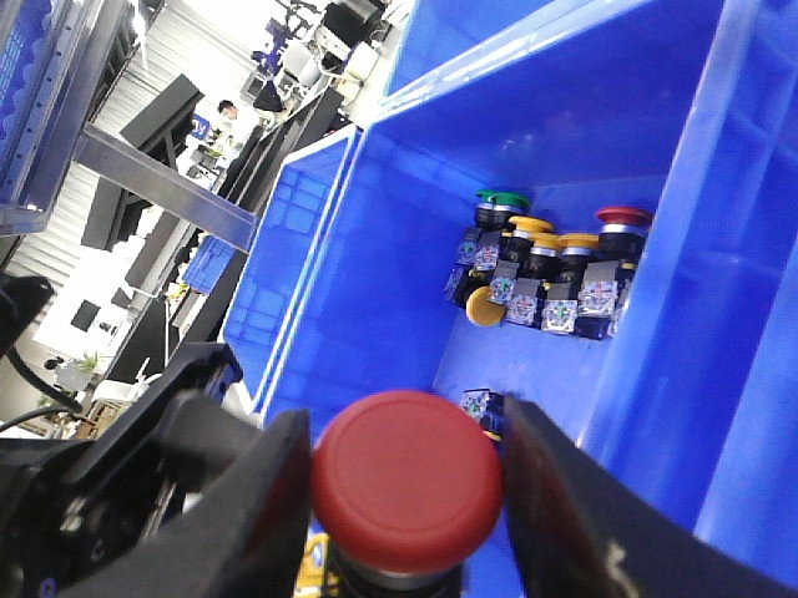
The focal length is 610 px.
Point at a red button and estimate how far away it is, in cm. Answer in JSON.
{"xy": [405, 482], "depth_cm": 10.7}
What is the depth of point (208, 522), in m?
0.077
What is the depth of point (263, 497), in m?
0.083
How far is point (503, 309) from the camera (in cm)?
50.8
